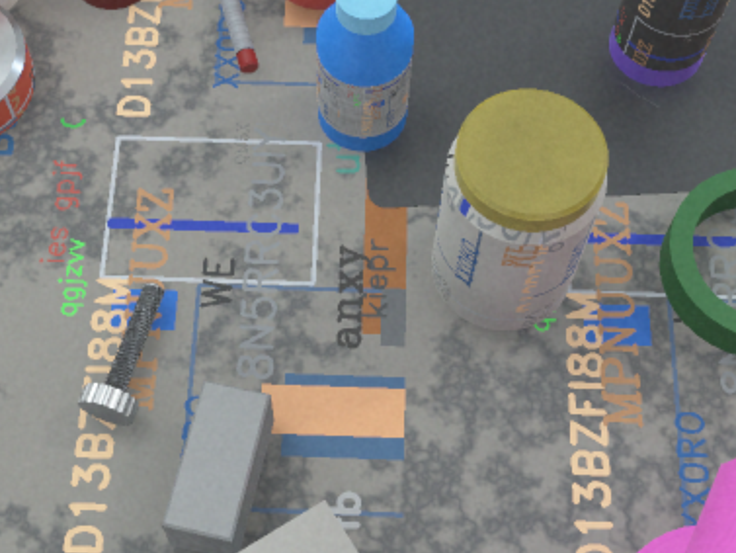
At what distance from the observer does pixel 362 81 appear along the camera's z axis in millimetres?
659

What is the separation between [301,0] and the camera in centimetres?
73.4

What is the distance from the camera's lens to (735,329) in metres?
0.656

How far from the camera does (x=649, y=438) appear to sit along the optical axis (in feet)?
2.152

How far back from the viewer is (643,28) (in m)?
0.706

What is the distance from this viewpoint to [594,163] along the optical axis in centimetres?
57.9

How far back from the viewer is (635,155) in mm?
724
